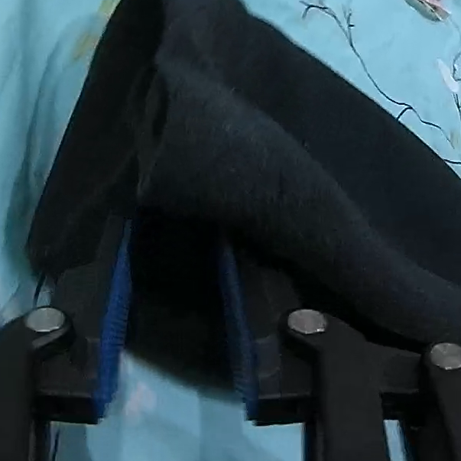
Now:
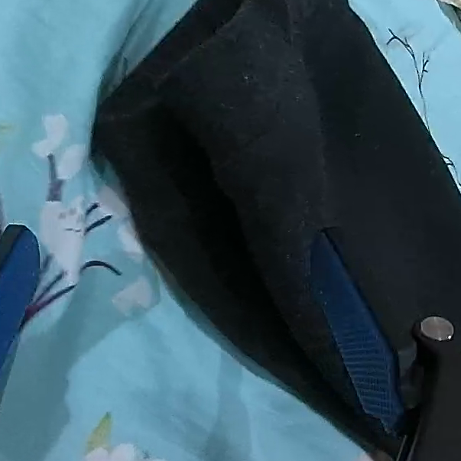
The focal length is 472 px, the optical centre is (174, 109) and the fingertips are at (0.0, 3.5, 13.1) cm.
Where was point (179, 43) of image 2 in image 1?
[83, 128]
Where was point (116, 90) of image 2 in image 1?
[37, 211]
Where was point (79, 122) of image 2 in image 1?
[6, 268]
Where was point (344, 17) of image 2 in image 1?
[249, 26]
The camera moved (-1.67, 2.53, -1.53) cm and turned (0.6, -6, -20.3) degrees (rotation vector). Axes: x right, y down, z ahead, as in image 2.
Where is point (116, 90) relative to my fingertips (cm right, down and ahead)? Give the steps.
Same point in image 1: (37, 211)
Lens distortion: small
Corrected for the turn = (37, 211) rotated by (-0.6, 6, 20.3) degrees = (61, 169)
Parallax in y = 169 − 90 = 79 px
Pixels from centre = 169 − 109 = 60 px
Depth = (focal length × move down − pixels from centre × move ahead) / parallax = (472 × 2.53 − 60 × (-1.53)) / 79 = (1194.16 − (-91.8)) / 79 = 1285.96 / 79 = 16.3 cm
Right of the camera = (x − centre x) × depth / focal length = (116 − 174) × 16.3 / 472 = -2.0 cm
Down from the camera = (y − centre y) × depth / focal length = (90 − 109) × 16.3 / 472 = -0.7 cm
Offset = (right, down, depth) − fingertips = (-2.0, -0.7, 16.3) − (0.0, 3.5, 13.1) = (-2.0, -4.2, 3.2) cm
Between the fingers? no
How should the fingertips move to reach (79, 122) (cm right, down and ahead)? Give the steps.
Same point in image 1: (6, 268)
Lens distortion: noticeable, but triangulation still works here
Corrected for the turn = (6, 268) rotated by (-0.6, 6, 20.3) degrees = (15, 210)
Parallax in y = 210 − 122 = 88 px
Pixels from centre = 210 − 109 = 101 px
Depth = (focal length × move down − pixels from centre × move ahead) / parallax = (472 × 2.53 − 101 × (-1.53)) / 88 = (1194.16 − (-154.53)) / 88 = 1348.69 / 88 = 15.3 cm
Right of the camera = (x − centre x) × depth / focal length = (79 − 174) × 15.3 / 472 = -3.1 cm
Down from the camera = (y − centre y) × depth / focal length = (122 − 109) × 15.3 / 472 = 0.4 cm
Offset = (right, down, depth) − fingertips = (-3.1, 0.4, 15.3) − (0.0, 3.5, 13.1) = (-3.1, -3.1, 2.2) cm
Between the fingers? no
